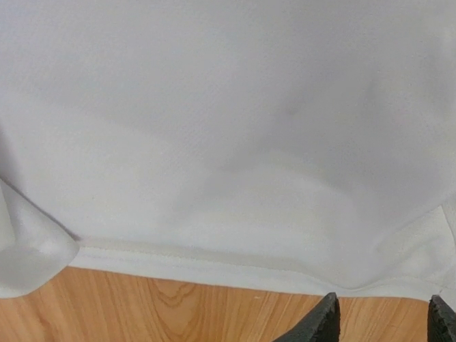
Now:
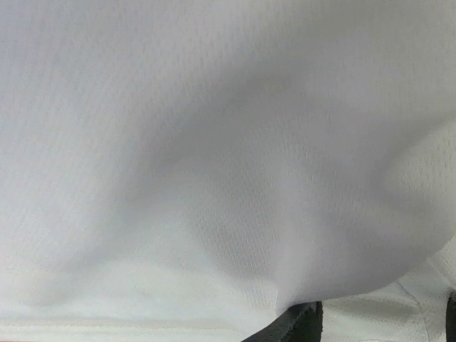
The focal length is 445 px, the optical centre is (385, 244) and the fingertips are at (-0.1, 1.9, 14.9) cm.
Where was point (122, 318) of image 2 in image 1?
[214, 250]
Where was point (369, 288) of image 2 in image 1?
[415, 229]
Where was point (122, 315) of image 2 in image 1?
[216, 246]
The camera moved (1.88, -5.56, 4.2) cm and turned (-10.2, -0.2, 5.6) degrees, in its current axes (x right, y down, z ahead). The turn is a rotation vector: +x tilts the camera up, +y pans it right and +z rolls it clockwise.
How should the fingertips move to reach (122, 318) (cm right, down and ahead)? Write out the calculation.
In image 1: (214, 250)
Lens distortion: small
With the camera's turn undone = (214, 250) rotated by (10.2, 0.2, -5.6) degrees = (212, 187)
Disparity in y = 187 − 318 = -131 px
Pixels from centre = 187 − 244 = -57 px
Depth = (focal length × move down − pixels from centre × move ahead) / disparity = (445 × (-5.56) − (-57) × 4.2) / (-131) = (-2474.2 − (-239.4)) / (-131) = -2234.8 / (-131) = 17.1 cm
Right of the camera = (x − centre x) × depth / focal length = (122 − 385) × 17.1 / 445 = -10.1 cm
Down from the camera = (y − centre y) × depth / focal length = (318 − 244) × 17.1 / 445 = 2.8 cm
From the fingertips = (right, down, depth) − fingertips = (-10.1, 2.8, 17.1) − (-0.1, 1.9, 14.9) = (-10.0, 0.9, 2.2) cm
Between the fingers? no
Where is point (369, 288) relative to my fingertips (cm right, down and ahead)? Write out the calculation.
In image 1: (415, 229)
Lens distortion: small
With the camera's turn undone = (415, 229) rotated by (10.2, 0.2, -5.6) degrees = (412, 145)
Disparity in y = 145 − 288 = -143 px
Pixels from centre = 145 − 244 = -99 px
Depth = (focal length × move down − pixels from centre × move ahead) / disparity = (445 × (-5.56) − (-99) × 4.2) / (-143) = (-2474.2 − (-415.8)) / (-143) = -2058.4 / (-143) = 14.4 cm
Right of the camera = (x − centre x) × depth / focal length = (369 − 385) × 14.4 / 445 = -0.5 cm
Down from the camera = (y − centre y) × depth / focal length = (288 − 244) × 14.4 / 445 = 1.4 cm
From the fingertips = (right, down, depth) − fingertips = (-0.5, 1.4, 14.4) − (-0.1, 1.9, 14.9) = (-0.4, -0.5, -0.5) cm
Between the fingers? yes
